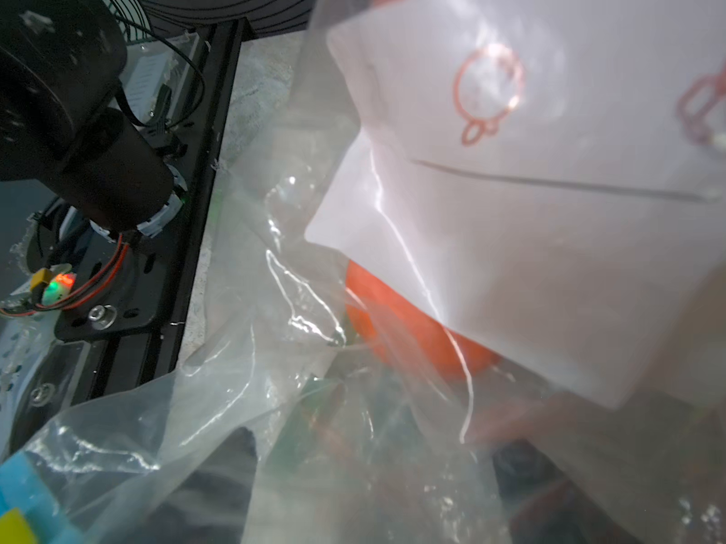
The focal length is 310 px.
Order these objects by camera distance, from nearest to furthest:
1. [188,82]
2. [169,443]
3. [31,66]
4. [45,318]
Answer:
[31,66], [169,443], [45,318], [188,82]

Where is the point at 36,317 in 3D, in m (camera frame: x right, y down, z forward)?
(-0.222, 0.029, 0.212)

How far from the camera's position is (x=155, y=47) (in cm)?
38.8

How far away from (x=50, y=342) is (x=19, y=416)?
0.042 metres

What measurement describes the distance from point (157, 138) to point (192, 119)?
0.133 feet

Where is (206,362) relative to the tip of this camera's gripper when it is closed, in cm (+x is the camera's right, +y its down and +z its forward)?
(-9.7, 0.1, 9.0)

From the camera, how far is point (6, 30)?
12.7 centimetres

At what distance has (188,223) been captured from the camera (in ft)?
0.780

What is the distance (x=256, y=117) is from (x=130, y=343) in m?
0.215

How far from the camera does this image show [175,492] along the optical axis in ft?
0.225

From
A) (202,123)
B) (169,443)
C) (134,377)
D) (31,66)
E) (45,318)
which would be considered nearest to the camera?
(31,66)

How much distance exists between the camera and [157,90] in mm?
338

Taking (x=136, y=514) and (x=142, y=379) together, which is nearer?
(x=136, y=514)

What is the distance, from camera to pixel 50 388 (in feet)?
0.618

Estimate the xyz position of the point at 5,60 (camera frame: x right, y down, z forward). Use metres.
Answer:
(-0.148, -0.081, 0.128)

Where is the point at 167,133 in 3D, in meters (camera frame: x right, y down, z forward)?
(-0.176, -0.116, 0.278)

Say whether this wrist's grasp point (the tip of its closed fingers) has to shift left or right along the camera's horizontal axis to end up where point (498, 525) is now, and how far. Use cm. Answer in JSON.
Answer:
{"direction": "right", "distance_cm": 5.2}

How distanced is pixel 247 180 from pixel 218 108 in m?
0.114

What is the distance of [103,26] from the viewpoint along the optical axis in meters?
0.163

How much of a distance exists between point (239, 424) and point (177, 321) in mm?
81

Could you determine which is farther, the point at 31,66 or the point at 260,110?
the point at 260,110

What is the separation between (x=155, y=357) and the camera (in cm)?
19.3

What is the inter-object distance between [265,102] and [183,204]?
13.9 cm

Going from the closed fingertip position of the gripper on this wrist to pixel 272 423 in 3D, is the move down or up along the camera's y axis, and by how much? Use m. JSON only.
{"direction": "down", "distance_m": 0.025}

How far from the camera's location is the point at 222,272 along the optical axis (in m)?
0.218

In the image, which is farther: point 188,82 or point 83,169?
point 188,82

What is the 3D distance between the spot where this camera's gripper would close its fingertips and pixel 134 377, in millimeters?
168
